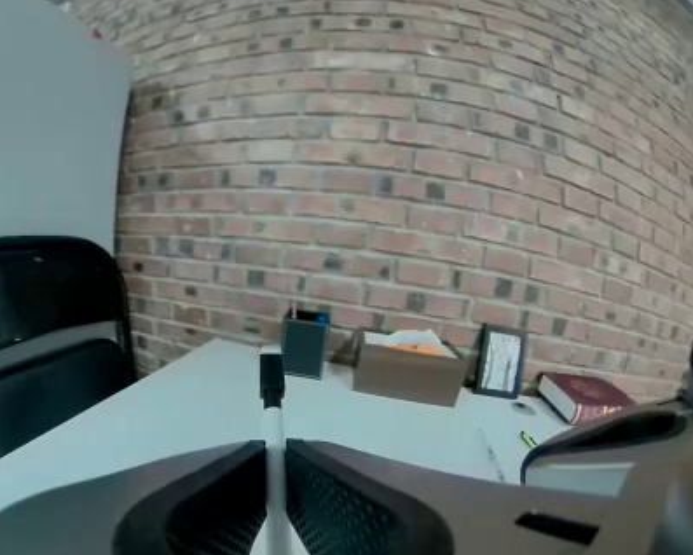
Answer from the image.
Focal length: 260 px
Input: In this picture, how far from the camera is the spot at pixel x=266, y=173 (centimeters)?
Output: 56.7 centimeters.
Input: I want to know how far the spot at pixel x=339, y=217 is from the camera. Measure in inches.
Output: 22.6 inches.
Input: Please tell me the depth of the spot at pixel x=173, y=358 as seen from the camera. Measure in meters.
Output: 0.612 meters.
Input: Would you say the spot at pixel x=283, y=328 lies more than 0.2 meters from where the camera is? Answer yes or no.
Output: Yes.
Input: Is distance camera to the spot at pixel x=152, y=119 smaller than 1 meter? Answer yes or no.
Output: Yes.
